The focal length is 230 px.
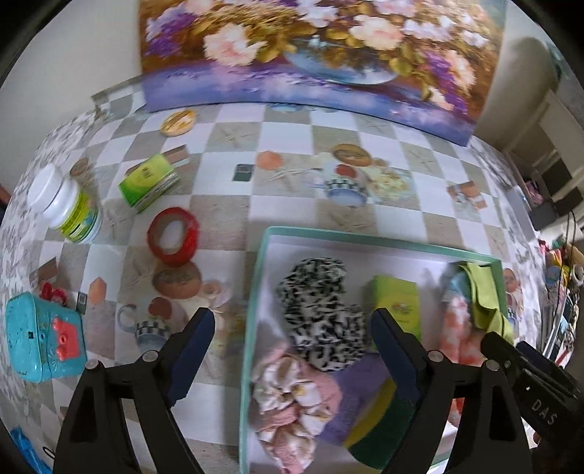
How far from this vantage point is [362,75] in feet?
0.781

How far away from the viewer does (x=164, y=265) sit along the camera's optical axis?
0.189 meters

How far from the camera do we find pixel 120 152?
0.773ft

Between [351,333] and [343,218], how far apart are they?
11.8 cm

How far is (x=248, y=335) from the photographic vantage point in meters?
0.147

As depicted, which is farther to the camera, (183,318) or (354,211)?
(354,211)

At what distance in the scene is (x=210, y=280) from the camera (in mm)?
189

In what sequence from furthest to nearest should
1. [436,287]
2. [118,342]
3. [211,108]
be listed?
[211,108] → [436,287] → [118,342]

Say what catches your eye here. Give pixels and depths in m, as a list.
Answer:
- leopard-print scrunchie (321,314): 0.139 m
- teal-rimmed tray (365,239): 0.185 m
- pink floral cloth (292,397): 0.132 m
- green-and-yellow sponge (380,427): 0.126 m

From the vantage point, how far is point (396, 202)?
0.770 feet

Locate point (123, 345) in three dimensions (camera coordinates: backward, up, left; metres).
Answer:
(-0.157, -0.091, 0.161)

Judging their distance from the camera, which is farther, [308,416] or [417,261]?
[417,261]

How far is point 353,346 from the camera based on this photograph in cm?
14.3

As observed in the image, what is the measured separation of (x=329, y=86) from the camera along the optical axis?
0.258 meters

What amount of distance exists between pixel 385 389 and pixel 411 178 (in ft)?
0.805

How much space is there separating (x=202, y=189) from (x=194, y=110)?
166 mm

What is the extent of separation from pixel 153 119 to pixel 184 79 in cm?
8.2

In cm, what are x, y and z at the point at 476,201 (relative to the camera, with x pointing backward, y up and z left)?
(-25.7, 7.8, -29.3)
